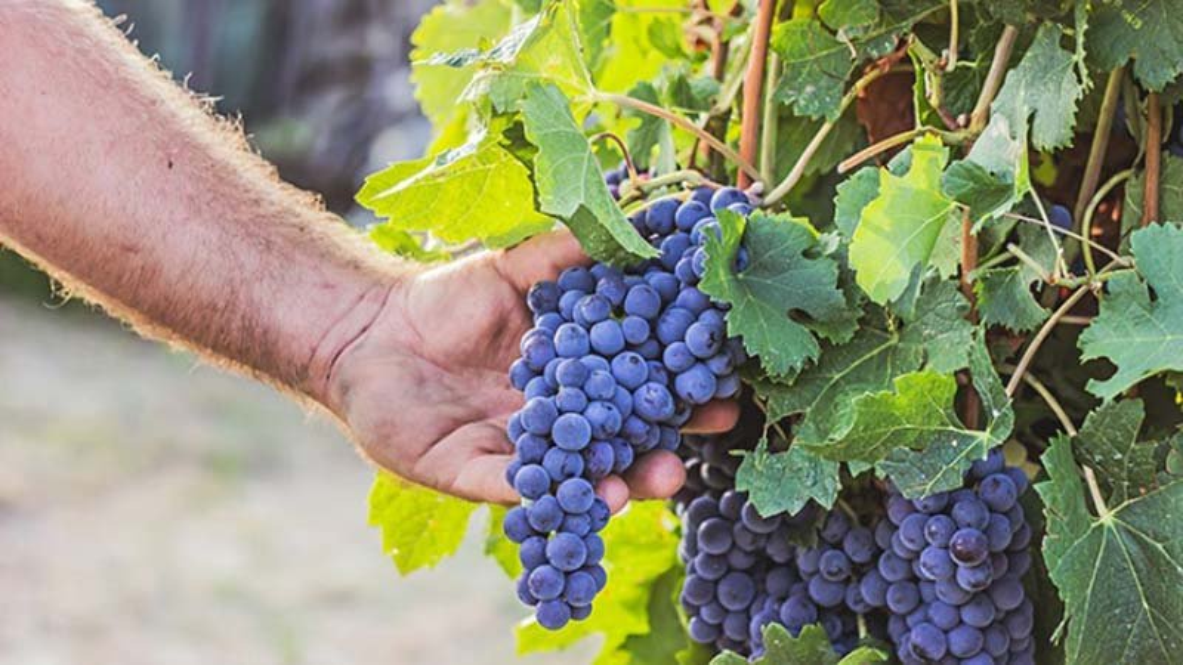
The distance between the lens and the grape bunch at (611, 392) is 1030 millimeters.
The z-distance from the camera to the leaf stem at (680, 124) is 1111 millimeters.
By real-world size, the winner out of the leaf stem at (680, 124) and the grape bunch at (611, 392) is the grape bunch.
